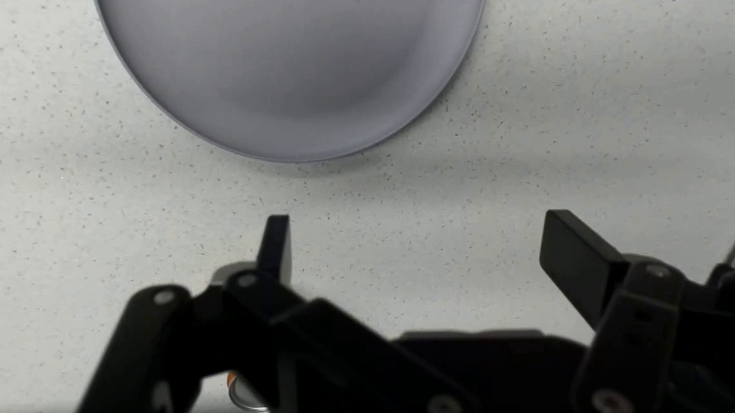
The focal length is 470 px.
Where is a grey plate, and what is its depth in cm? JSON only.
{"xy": [296, 49], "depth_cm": 34.5}
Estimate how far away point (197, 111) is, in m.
0.352
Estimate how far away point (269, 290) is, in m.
0.107
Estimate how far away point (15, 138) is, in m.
0.354
